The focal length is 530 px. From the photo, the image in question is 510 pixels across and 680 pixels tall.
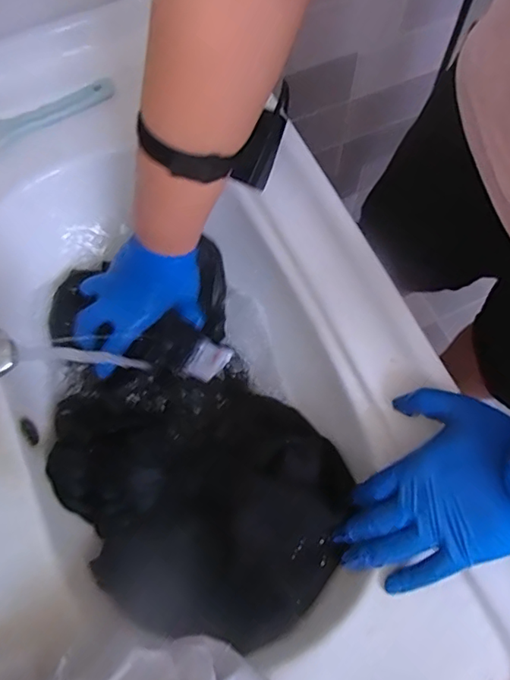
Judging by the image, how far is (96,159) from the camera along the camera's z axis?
2.047 feet

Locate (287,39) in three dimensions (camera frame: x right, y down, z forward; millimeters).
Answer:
(23, -216, 385)

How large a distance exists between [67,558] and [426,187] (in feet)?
2.314

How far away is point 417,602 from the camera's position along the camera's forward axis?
0.433 metres

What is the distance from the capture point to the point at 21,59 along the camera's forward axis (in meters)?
0.614

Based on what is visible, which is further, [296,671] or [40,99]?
[40,99]

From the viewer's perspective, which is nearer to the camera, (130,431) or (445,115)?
(130,431)

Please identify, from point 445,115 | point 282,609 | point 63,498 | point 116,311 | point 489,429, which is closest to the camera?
point 489,429

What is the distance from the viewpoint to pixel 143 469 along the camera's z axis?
1.741 feet

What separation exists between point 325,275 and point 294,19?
0.751ft

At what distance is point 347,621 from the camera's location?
42.9cm

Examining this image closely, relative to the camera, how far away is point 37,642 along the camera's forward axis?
42.0cm

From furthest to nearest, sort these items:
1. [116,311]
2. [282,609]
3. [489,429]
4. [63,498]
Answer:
[116,311] → [63,498] → [282,609] → [489,429]

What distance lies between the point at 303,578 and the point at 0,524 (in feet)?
0.875

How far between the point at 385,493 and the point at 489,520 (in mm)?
78

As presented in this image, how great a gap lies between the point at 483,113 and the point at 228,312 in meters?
0.331

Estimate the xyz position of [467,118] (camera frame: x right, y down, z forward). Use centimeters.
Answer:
(21.8, -22.8, 54.9)

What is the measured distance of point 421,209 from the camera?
33.11 inches

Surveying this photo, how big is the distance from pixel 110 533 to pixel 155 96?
37.8cm

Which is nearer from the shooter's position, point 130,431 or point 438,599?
point 438,599

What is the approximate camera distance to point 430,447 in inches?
16.59

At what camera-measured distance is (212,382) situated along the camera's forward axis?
0.581 metres

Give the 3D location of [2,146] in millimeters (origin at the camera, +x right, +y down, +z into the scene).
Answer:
(-289, -222, 611)
